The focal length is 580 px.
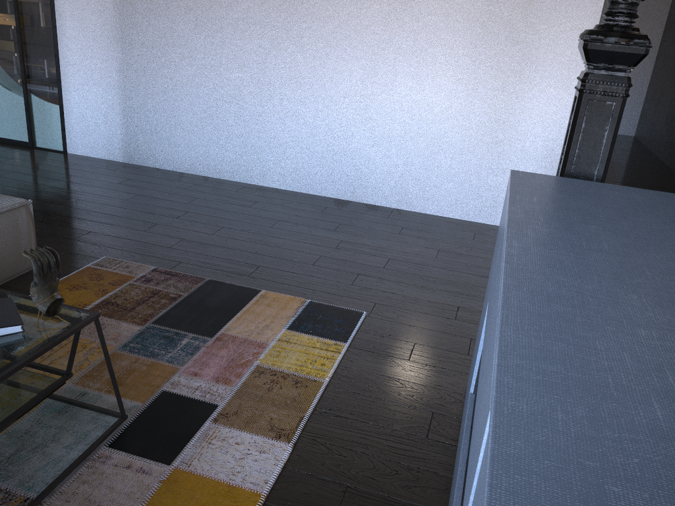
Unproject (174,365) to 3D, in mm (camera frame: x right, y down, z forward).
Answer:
(-604, 404, 2164)

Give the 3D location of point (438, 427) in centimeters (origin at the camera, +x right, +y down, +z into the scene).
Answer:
(34, 58, 198)

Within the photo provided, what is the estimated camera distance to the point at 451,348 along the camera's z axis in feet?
8.15

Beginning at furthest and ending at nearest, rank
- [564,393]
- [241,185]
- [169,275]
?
[241,185] → [169,275] → [564,393]

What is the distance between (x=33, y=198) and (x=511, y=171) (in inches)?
125

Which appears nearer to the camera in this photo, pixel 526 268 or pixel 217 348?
pixel 526 268

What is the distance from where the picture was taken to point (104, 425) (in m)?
1.83

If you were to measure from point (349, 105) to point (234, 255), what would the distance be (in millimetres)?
1574

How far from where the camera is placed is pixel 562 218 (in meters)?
1.45

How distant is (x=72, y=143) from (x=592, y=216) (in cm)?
457

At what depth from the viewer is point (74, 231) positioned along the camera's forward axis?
10.9 feet

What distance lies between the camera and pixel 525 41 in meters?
3.71

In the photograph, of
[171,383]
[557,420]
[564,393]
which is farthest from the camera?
[171,383]

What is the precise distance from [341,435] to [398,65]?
9.28 feet

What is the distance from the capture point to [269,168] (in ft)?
14.8

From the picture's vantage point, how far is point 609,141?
199 centimetres

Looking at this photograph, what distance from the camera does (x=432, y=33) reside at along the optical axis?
3.84 m

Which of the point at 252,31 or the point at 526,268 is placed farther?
the point at 252,31

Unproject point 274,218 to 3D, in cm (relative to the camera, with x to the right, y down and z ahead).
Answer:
(-42, -25, 386)

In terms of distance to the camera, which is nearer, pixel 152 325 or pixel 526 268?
pixel 526 268

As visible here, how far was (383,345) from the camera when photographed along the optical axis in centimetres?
246

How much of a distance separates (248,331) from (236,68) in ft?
8.33

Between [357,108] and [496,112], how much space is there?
0.95 metres
